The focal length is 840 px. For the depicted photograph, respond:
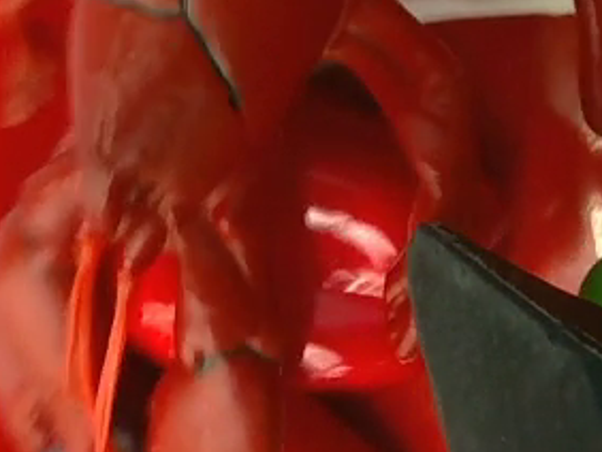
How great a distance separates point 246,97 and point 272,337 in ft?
0.18

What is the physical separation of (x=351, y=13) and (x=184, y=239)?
5.6 centimetres

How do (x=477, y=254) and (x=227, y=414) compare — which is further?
(x=227, y=414)

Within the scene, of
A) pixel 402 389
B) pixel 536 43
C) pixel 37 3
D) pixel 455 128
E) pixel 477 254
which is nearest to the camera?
pixel 477 254

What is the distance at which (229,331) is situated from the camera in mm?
177

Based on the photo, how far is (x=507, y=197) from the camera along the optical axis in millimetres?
211

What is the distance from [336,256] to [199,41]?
66 mm

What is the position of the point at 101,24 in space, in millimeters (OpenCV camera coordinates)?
(-37, -37, 149)

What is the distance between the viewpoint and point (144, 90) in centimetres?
15.1

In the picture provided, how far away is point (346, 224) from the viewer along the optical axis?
18.9 centimetres

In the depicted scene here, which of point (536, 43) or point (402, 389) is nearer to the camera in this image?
point (536, 43)

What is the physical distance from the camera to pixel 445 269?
134 millimetres

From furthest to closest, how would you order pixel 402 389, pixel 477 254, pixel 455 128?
pixel 402 389 → pixel 455 128 → pixel 477 254

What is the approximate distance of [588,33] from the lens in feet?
0.53

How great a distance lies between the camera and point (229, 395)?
18.3cm

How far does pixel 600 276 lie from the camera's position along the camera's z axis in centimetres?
15.1

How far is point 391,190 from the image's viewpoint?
0.617ft

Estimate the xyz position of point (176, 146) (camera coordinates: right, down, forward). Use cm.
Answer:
(-2.4, -1.5, 15.7)

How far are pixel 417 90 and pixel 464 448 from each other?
7.2 centimetres

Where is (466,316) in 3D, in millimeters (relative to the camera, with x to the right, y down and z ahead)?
(23, 13, 126)

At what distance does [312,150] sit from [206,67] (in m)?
0.05

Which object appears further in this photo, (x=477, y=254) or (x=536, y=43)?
(x=536, y=43)

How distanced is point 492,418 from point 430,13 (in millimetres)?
108
